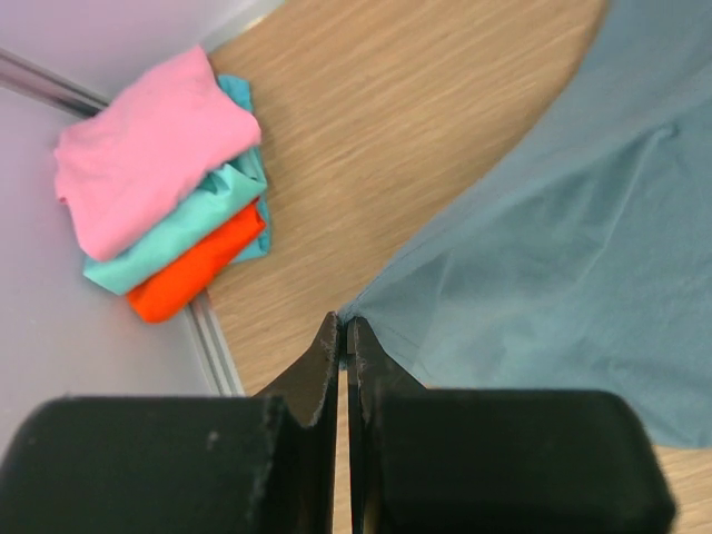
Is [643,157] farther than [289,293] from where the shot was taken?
No

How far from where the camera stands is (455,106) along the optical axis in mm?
458

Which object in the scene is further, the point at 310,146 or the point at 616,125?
the point at 310,146

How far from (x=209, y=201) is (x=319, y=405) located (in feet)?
1.354

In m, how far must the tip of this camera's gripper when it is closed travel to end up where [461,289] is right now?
0.283

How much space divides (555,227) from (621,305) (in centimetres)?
9.1

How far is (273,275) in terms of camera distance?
0.518m

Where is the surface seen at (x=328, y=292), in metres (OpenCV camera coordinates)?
(-0.032, 0.025, 0.495)

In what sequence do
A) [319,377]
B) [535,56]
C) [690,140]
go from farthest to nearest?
[535,56] > [690,140] > [319,377]

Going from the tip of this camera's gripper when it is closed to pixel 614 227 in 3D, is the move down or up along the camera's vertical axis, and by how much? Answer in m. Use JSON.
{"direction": "up", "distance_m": 0.056}

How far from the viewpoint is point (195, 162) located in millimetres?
435

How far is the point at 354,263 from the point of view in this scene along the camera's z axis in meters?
0.487

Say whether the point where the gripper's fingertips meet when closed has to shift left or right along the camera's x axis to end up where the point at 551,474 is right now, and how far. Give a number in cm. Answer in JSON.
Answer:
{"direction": "right", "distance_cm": 1.7}

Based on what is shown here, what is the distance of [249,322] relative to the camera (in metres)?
0.526

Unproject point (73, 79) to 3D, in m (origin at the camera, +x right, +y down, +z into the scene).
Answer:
(-0.365, -0.245, 0.557)

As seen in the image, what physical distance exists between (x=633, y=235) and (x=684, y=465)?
0.208 m

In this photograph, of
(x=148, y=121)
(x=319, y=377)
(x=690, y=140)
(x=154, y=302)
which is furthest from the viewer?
(x=154, y=302)

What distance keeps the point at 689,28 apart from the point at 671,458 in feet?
1.265

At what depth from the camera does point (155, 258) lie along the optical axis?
47.3 centimetres

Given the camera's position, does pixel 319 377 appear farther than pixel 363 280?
No

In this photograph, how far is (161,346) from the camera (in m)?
0.544

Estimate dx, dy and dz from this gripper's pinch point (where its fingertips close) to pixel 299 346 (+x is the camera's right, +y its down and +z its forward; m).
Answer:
(-0.063, 0.071, 0.355)

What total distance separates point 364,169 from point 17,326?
0.370 m

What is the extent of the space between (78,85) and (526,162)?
0.567 m

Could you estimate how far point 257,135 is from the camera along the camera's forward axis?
18.09 inches

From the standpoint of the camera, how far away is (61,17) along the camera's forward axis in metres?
0.475

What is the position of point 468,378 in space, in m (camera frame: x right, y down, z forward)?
(0.109, 0.107, 0.426)
